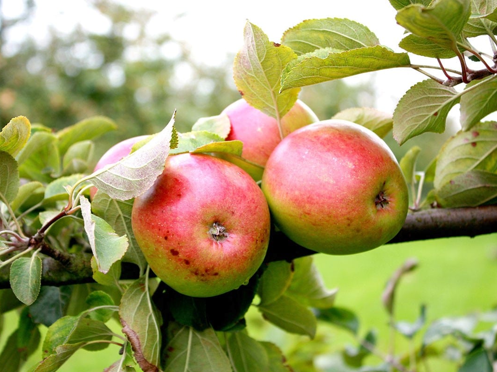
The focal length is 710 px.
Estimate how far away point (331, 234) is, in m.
0.375
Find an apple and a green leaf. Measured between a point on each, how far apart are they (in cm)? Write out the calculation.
Apple: pixel (335, 188), depth ≈ 37.2 cm
Green leaf: pixel (341, 65), depth ≈ 36.0 cm
Gap in the image plane ≈ 6.2 cm
Depth gap = 37.2 − 36.0 = 1.2 cm
Distance = √(gap in the image plane² + depth gap²) = √(6.2² + 1.2²) = 6.3 cm
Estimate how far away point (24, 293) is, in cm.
36.1
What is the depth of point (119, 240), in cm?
34.0
